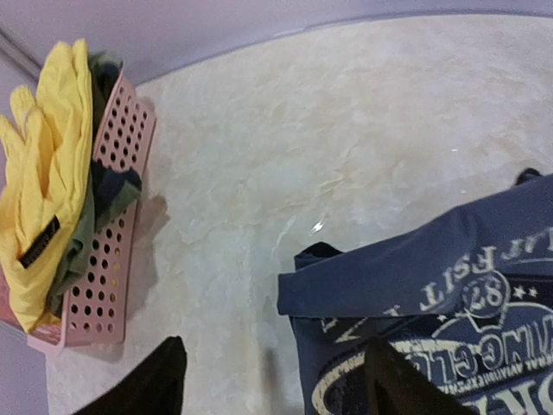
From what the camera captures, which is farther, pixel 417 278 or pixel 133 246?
pixel 133 246

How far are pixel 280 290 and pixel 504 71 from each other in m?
0.32

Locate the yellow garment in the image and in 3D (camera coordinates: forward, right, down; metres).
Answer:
[43,198], at (0.174, -0.173, -0.003)

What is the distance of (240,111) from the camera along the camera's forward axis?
306 millimetres

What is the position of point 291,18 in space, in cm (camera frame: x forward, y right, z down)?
(33.3, 2.2, -24.0)

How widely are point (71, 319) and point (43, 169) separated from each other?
124mm

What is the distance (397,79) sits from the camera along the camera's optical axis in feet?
0.87

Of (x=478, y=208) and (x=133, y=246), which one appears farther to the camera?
(x=133, y=246)

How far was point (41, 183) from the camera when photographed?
0.18 m

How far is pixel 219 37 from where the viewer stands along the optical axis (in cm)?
35.6

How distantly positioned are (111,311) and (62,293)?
0.218 feet

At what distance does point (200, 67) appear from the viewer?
0.36 m

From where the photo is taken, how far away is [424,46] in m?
0.27

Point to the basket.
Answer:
(112, 225)

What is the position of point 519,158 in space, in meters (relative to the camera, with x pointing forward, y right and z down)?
(0.201, 0.222, -0.040)

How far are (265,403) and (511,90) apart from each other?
0.38m

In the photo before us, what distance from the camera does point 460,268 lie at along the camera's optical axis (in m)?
0.15

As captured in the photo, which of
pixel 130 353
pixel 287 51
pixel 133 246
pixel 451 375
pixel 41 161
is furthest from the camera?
pixel 287 51

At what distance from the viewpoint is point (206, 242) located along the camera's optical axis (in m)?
0.26
